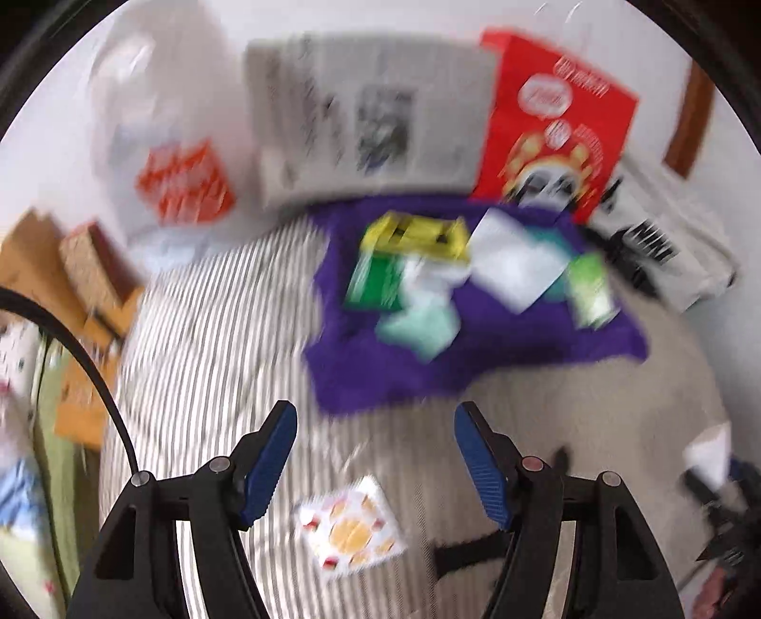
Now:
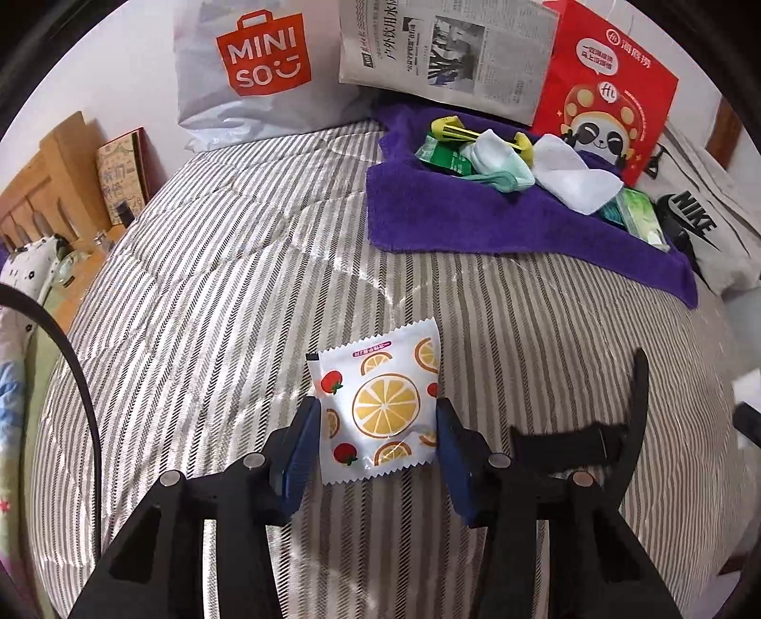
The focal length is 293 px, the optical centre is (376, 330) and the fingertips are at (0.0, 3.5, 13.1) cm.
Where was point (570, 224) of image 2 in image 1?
[504, 339]
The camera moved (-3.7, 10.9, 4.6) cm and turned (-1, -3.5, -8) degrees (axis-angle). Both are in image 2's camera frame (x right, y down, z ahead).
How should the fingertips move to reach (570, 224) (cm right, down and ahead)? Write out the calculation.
Match in image 1: (504, 339)
Lens distortion: too large to triangulate
Estimated depth ≈ 17.5 cm
Right of the camera ≈ 14.7 cm
Down from the camera ≈ -8.0 cm
Offset = (right, down, depth) - fingertips = (14.7, -8.0, 17.5) - (0.0, 3.5, 13.1) = (14.7, -11.5, 4.4) cm
Between the fingers? no
